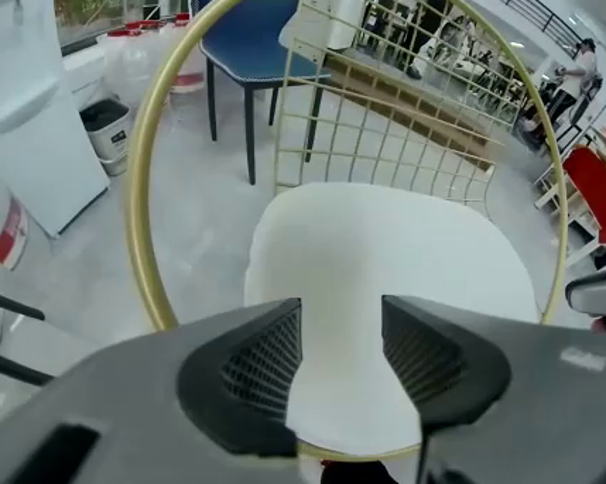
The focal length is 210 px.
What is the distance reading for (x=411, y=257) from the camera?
0.832 ft

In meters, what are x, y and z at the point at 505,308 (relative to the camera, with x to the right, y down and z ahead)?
(0.277, 0.111, 0.227)

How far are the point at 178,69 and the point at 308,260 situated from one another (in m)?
0.186

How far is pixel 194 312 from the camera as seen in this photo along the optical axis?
0.579 m

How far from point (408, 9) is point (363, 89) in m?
2.067

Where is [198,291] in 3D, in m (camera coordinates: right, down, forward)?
(-0.299, 0.148, 0.607)

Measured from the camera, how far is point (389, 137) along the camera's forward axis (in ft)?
4.181

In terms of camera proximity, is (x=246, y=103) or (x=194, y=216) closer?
(x=246, y=103)

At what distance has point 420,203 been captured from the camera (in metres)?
0.277

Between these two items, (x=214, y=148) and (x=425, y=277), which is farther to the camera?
(x=214, y=148)

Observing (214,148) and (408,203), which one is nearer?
(408,203)

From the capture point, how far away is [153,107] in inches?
3.64

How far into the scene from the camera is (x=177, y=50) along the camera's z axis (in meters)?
0.088

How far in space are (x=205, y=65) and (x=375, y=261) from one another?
1154 mm

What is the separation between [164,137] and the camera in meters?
0.850

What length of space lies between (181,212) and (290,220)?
0.643 m

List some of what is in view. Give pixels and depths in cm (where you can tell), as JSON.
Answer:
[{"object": "white water dispenser", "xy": [13, 81]}, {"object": "blue chair", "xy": [249, 7], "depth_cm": 50.9}]

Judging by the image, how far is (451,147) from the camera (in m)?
1.390
